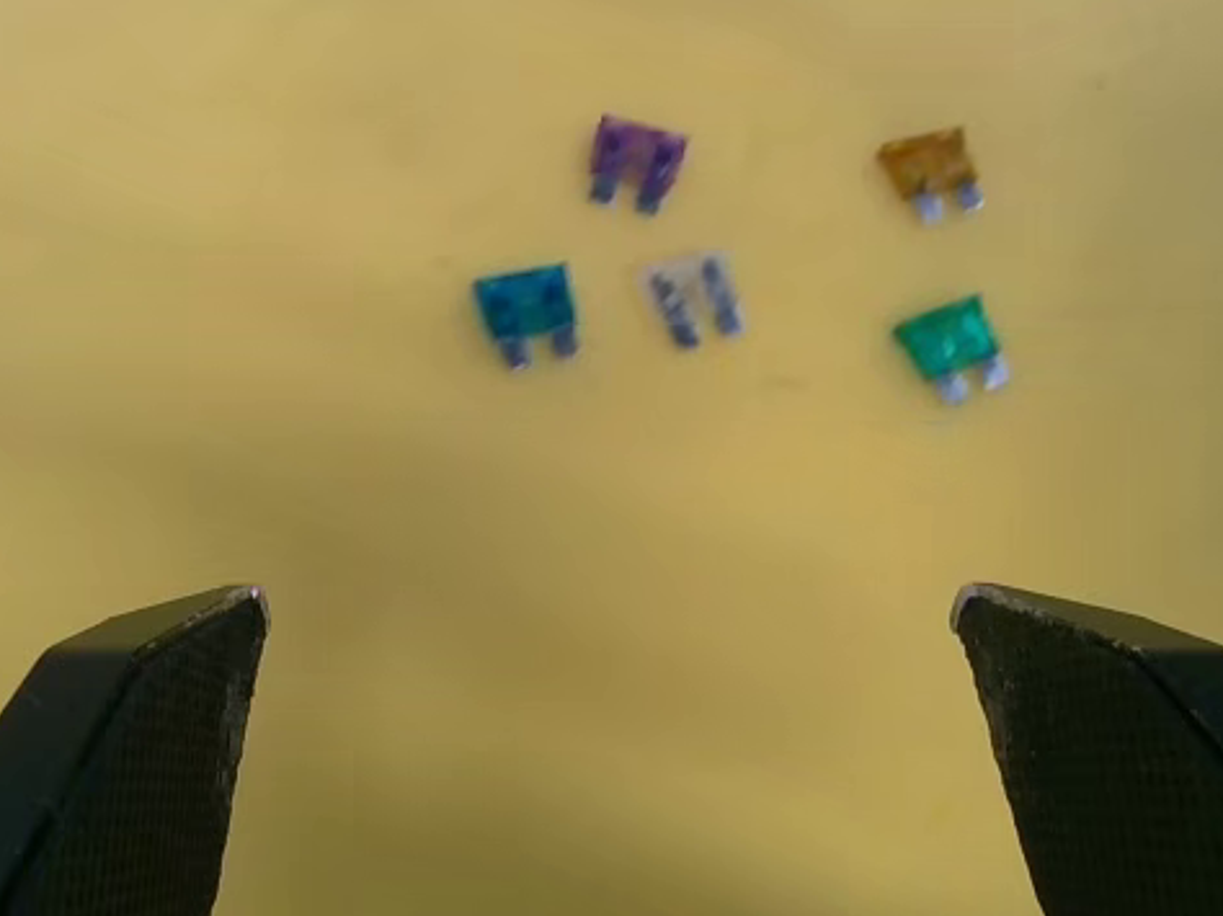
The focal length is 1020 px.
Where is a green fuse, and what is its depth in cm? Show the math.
Pixel: (950, 339)
Edges: (917, 368), (994, 337)
Apparent size = √((994 − 917)² + (368 − 337)²) = 83 px
Real size ≈ 1.7 cm
Distance from the camera = focal length × real size ÷ apparent size = 1020 × 1.7 ÷ 83 = 20.9 cm
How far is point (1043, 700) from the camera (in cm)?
8.7
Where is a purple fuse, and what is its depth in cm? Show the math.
Pixel: (641, 150)
Edges: (595, 156), (674, 178)
Apparent size = √((674 − 595)² + (178 − 156)²) = 82 px
Real size ≈ 1.7 cm
Distance from the camera = focal length × real size ÷ apparent size = 1020 × 1.7 ÷ 82 = 21.1 cm
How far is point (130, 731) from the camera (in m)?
0.070
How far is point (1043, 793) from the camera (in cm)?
8.8
